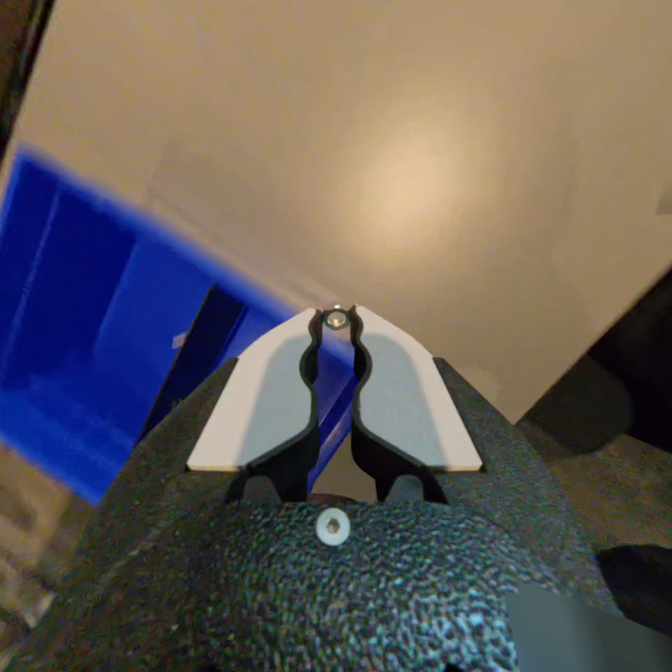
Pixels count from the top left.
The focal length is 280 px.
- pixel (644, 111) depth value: 22 cm
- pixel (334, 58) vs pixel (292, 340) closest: pixel (292, 340)
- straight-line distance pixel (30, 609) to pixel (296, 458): 276 cm
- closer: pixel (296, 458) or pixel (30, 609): pixel (296, 458)
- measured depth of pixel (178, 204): 28 cm
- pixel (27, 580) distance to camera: 156 cm
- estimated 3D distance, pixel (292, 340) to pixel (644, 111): 33 cm
